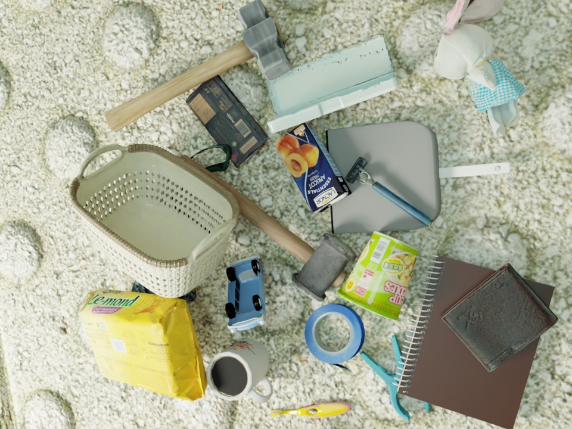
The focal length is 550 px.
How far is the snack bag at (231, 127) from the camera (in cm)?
90.6
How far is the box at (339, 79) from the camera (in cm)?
82.7
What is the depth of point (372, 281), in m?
0.750
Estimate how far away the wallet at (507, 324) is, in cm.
75.2
